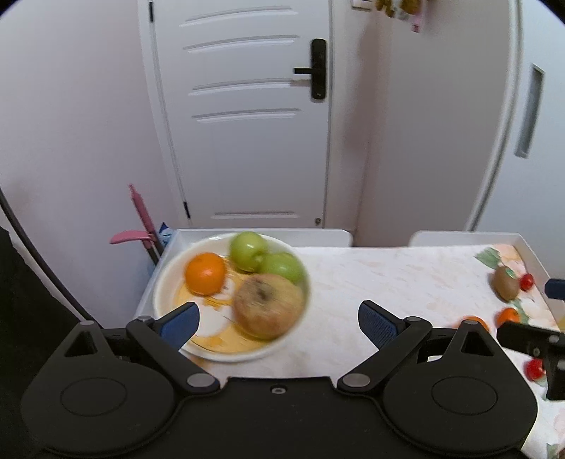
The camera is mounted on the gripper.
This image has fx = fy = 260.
Planning a pinch grasp on the big orange at (204, 273): how wide is it? Tell me briefly. -> About 5.2 centimeters, judging by the image.
Measure how far the bowl at (169, 282) and the green apple at (248, 247) are from each other. Tell me briefly. -> Roughly 11.6 centimeters.
